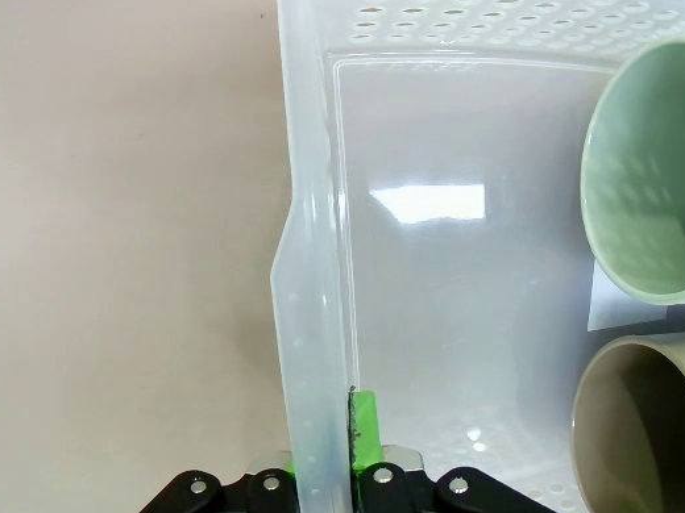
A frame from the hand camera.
camera range to pixel x=377, y=299	19.8 centimeters.
range to pixel x=422, y=342	20.3 centimeters.
pixel x=357, y=362 distance from lens	20.4 centimeters.
3D distance between pixel x=532, y=246 and pixel x=477, y=409	8.0 centimeters.
pixel x=5, y=187 camera range	18.7 centimeters.
pixel x=532, y=246 range from camera	19.4 centimeters.
